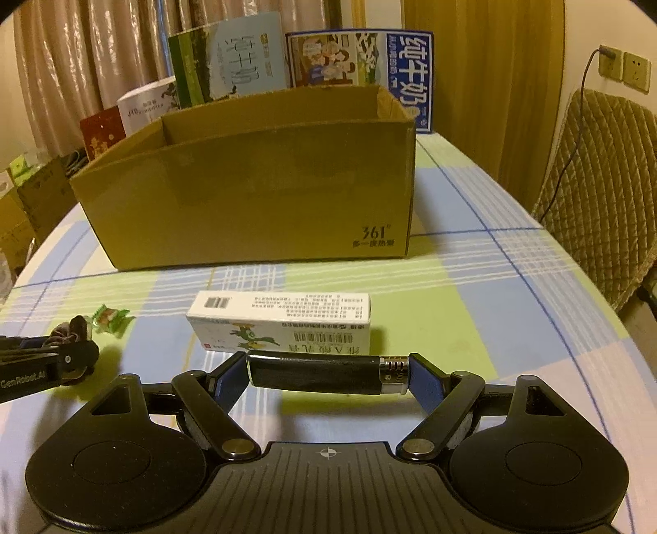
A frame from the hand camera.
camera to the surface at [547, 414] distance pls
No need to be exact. around 7 cm
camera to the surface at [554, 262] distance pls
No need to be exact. around 26 cm
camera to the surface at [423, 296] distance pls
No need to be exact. around 25 cm
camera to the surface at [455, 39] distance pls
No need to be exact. around 49 cm
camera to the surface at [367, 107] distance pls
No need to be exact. around 36 cm
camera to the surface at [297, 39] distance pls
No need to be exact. around 43 cm
